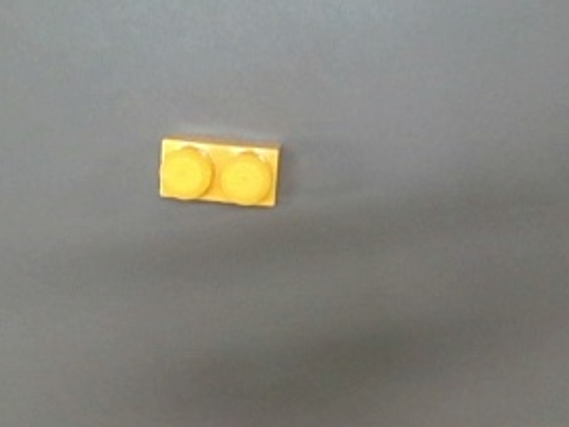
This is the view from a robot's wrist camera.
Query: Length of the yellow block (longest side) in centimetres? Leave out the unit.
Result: 6.2
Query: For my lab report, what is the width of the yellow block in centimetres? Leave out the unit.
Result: 3.2
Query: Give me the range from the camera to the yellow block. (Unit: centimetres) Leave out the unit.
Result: 42.0
